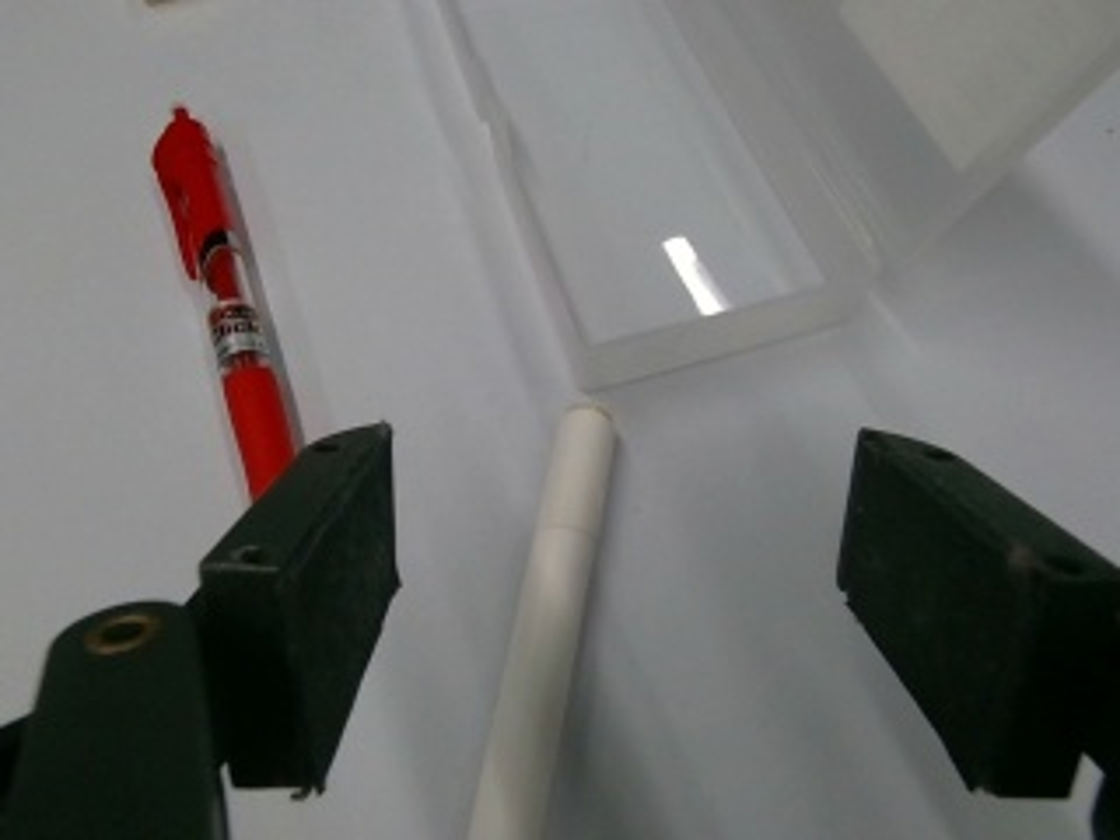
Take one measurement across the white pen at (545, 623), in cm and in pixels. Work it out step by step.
True size ≈ 1.3 cm
Edge pixels: (516, 618), (581, 630)
Apparent size = √((581 − 516)² + (630 − 618)²) = 66 px
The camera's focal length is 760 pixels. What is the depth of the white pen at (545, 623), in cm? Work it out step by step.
Depth = focal length × true size ÷ apparent size = 760 × 1.3 ÷ 66 = 15.0 cm
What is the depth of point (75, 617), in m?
0.156
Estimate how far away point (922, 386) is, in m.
0.173
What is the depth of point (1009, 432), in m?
0.167
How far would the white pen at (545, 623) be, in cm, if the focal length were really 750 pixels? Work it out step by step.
Depth = focal length × true size ÷ apparent size = 750 × 1.3 ÷ 66 = 14.8 cm
